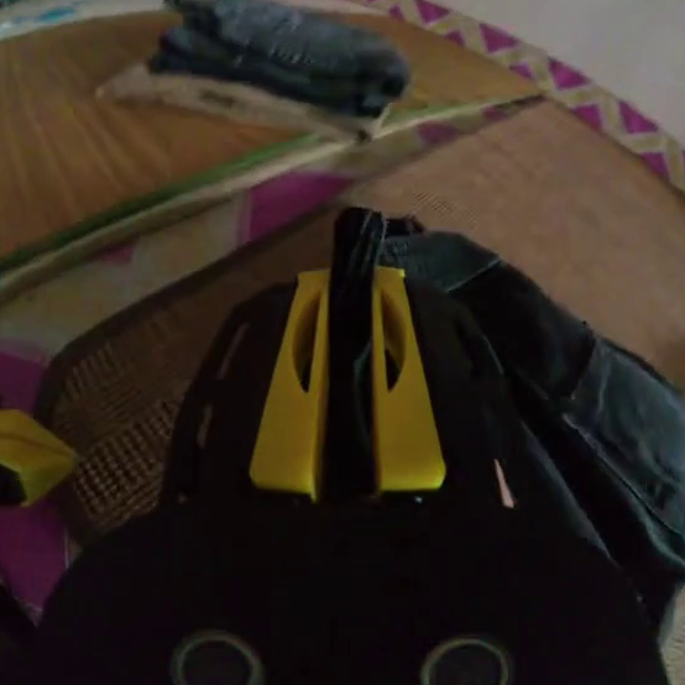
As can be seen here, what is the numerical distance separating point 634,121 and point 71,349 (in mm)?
1961

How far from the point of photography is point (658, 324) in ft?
1.481

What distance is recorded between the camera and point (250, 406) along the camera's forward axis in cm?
7.6

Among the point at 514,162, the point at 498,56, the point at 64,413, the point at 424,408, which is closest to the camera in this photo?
the point at 424,408

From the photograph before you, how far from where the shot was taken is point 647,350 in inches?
15.98

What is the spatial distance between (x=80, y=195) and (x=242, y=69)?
281 millimetres

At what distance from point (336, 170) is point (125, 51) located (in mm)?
584

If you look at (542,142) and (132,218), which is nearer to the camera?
(132,218)

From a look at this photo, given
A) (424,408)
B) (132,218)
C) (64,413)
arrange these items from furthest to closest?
(132,218)
(64,413)
(424,408)

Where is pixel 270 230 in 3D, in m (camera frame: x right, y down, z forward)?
(-0.073, -0.109, 0.332)

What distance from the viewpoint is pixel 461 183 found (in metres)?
0.481

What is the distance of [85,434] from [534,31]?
196.2 cm

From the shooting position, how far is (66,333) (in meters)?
0.228

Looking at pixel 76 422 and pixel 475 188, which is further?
pixel 475 188

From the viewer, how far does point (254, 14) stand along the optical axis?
0.376 meters

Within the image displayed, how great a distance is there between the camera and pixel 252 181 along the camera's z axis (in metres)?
0.367

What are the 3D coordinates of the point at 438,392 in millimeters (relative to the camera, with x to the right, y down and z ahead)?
(21, 12, 77)

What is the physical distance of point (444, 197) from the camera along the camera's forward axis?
0.447 metres

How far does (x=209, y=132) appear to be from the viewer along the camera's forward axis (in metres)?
0.382

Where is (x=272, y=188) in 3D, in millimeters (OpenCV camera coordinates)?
(-83, -175, 374)

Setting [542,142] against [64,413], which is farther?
[542,142]

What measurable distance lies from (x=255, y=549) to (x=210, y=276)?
26.7cm

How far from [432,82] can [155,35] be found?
0.727 metres
